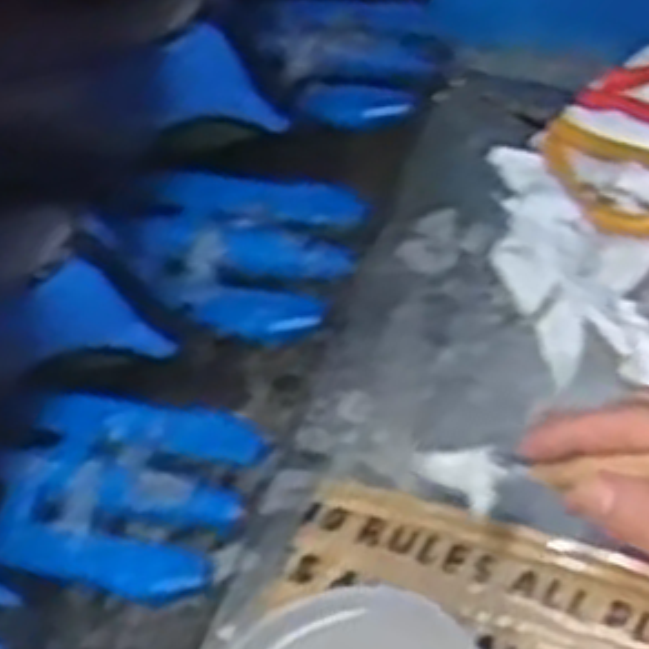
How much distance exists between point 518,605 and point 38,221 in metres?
0.288

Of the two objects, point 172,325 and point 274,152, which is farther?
point 274,152

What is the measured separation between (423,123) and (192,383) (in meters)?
0.199

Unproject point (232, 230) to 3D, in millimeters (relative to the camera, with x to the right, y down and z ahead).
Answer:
(-47, -49, 861)

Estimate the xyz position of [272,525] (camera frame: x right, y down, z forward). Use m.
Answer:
(-0.021, 0.084, 0.706)

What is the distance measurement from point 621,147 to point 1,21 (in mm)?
323

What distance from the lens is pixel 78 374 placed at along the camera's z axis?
818mm

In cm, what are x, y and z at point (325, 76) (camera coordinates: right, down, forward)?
(0.1, -13.9, 92.5)

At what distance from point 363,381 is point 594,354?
10.5cm

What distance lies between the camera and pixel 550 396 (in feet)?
2.332

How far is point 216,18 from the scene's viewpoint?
847mm

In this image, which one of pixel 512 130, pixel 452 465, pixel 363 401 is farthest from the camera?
pixel 512 130

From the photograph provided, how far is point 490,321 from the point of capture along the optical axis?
2.436 ft

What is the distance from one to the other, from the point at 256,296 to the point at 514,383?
168mm

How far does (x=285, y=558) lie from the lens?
68.4 centimetres

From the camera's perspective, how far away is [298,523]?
69.9cm

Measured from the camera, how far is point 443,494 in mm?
664

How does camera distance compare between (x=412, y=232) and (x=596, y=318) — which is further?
(x=412, y=232)

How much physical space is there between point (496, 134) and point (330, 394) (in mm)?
165

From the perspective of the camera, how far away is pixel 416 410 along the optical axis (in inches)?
28.46

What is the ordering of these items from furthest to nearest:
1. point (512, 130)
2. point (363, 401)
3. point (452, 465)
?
point (512, 130) → point (363, 401) → point (452, 465)

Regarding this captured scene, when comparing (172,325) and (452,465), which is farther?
(172,325)

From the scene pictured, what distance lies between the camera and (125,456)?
2.579ft
